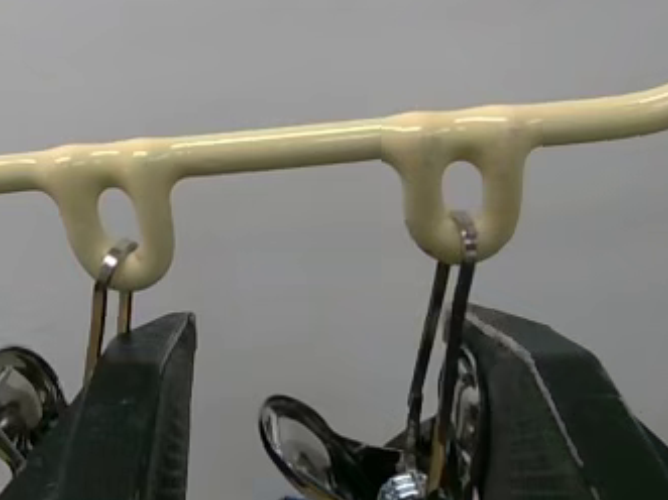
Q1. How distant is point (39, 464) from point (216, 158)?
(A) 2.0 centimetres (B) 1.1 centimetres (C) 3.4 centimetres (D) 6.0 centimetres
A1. D

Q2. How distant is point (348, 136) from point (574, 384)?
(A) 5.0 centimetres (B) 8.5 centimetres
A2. A

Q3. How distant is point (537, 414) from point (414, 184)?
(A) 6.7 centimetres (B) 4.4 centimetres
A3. B

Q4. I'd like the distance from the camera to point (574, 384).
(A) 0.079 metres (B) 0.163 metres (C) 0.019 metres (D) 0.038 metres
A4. A

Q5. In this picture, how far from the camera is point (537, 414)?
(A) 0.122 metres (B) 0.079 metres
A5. B

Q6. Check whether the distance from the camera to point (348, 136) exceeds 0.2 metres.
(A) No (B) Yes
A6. A

